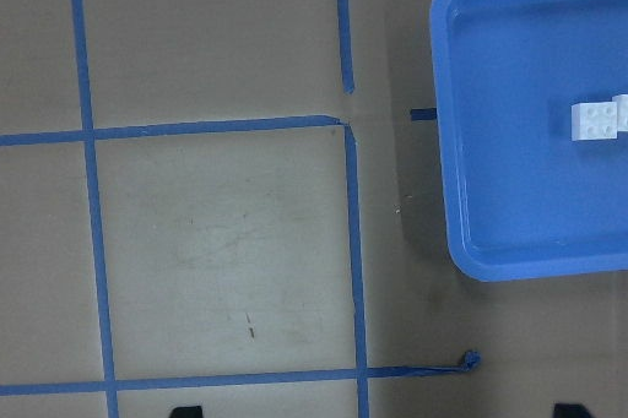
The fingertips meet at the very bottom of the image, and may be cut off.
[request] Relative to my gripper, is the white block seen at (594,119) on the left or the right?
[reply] Right.
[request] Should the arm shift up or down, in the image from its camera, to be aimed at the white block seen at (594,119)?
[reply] Up.
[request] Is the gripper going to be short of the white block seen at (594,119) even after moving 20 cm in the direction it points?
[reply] Yes.
